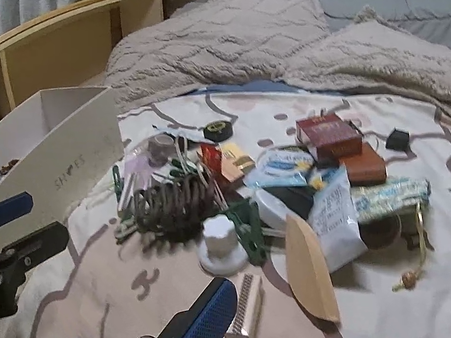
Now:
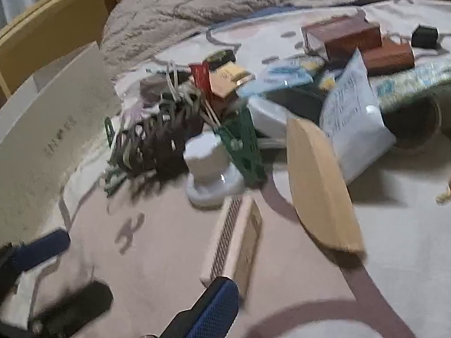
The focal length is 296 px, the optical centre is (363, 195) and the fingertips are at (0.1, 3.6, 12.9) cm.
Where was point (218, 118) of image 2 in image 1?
[223, 195]
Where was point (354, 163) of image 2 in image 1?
[336, 259]
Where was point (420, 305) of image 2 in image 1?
out of view
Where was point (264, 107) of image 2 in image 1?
[266, 200]
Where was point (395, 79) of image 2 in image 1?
[370, 198]
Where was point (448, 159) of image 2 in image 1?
[404, 257]
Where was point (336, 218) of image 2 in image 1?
[323, 298]
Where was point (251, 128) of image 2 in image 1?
[257, 219]
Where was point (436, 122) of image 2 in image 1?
[397, 230]
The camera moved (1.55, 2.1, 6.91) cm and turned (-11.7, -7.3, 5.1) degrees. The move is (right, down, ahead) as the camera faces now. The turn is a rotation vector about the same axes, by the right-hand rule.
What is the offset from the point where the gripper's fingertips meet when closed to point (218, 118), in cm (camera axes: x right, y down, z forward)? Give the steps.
Same point in image 1: (223, 195)
Lens distortion: too large to triangulate
Depth by eye ≈ 21.6 cm
Right of the camera ≈ -11.9 cm
Down from the camera ≈ -6.4 cm
From the fingertips = (right, down, depth) - fingertips = (-11.9, -6.4, 21.6) - (0.1, 3.6, 12.9) = (-12.0, -10.0, 8.7) cm
Between the fingers? no
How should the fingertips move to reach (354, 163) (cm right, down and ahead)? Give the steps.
Same point in image 1: (336, 259)
Lens distortion: too large to triangulate
Depth by eye ≈ 15.9 cm
Right of the camera = (x - centre x) * depth / focal length = (354 - 363) * 15.9 / 296 = -0.5 cm
Down from the camera = (y - centre y) * depth / focal length = (163 - 195) * 15.9 / 296 = -1.7 cm
From the fingertips = (right, down, depth) - fingertips = (-0.5, -1.7, 15.9) - (0.1, 3.6, 12.9) = (-0.6, -5.3, 3.0) cm
Between the fingers? no
